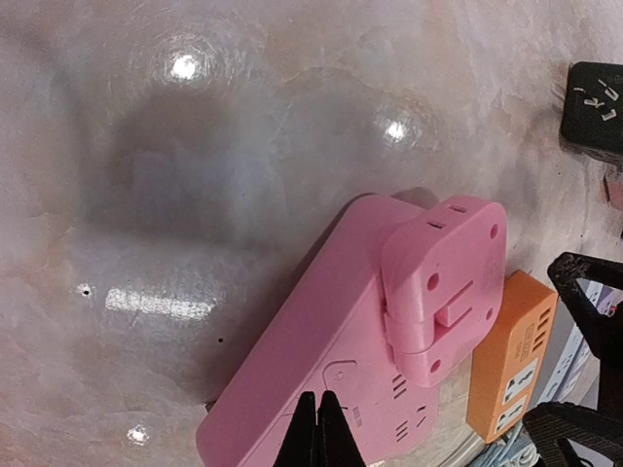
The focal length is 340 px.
Straight-line range from the fingertips to the socket at (507, 360): 15.0 cm.
